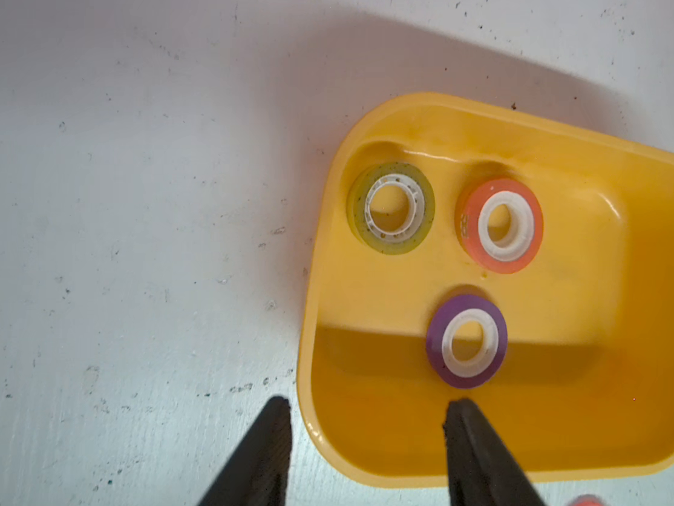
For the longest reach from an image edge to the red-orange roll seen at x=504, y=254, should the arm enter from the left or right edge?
left
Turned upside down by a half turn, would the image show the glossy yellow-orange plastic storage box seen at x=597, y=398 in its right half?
no
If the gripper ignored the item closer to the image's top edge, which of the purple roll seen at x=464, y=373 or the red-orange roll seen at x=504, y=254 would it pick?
the purple roll
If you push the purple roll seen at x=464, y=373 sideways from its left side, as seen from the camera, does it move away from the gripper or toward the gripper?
away from the gripper
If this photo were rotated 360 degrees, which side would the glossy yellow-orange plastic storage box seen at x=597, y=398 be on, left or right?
right
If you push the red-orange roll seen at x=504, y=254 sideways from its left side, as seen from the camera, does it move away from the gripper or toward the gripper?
away from the gripper
